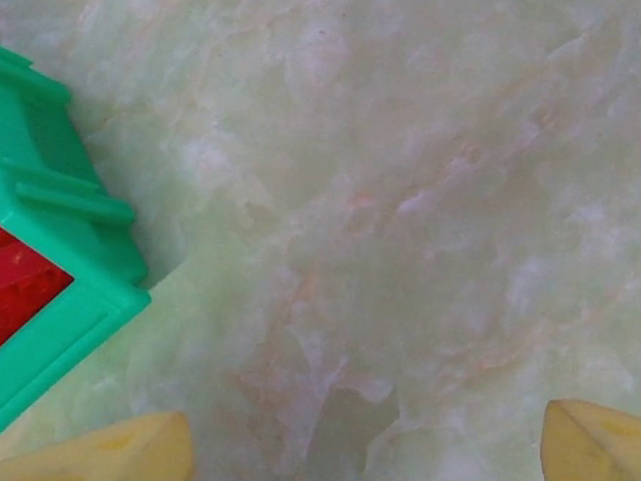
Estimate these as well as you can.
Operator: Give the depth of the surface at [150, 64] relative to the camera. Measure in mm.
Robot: 302 millimetres
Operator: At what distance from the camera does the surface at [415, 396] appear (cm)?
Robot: 22.1 centimetres
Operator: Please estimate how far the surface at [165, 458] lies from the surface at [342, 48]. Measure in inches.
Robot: 8.2 inches
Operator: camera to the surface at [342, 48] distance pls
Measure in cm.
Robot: 25.3 centimetres
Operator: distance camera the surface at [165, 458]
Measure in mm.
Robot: 87 millimetres
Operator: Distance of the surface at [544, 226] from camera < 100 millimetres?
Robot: no
